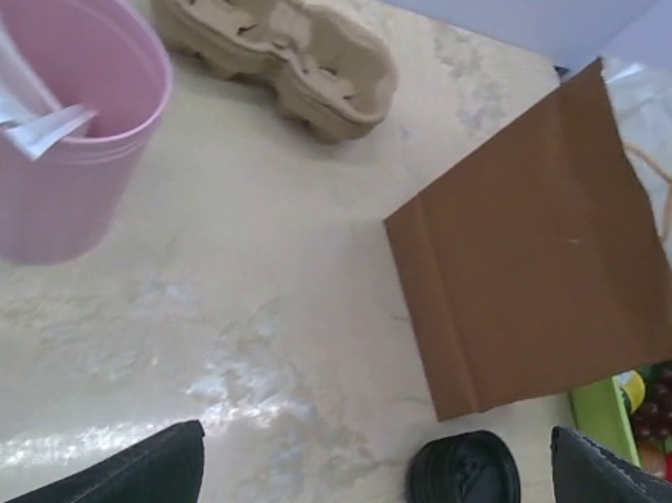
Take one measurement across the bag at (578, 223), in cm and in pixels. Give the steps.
Real span ≈ 20.6 cm
Edges: (548, 96), (615, 373)
Apparent span = √((615 − 548)² + (373 − 96)²) = 285 px
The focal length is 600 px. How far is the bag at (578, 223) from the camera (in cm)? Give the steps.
Depth = focal length × real span / apparent span = 600 × 20.6 / 285 = 43.4 cm
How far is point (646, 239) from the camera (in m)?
0.39
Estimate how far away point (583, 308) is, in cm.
43.5
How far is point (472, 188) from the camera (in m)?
0.51
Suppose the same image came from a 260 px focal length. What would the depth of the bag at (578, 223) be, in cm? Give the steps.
Depth = focal length × real span / apparent span = 260 × 20.6 / 285 = 18.8 cm
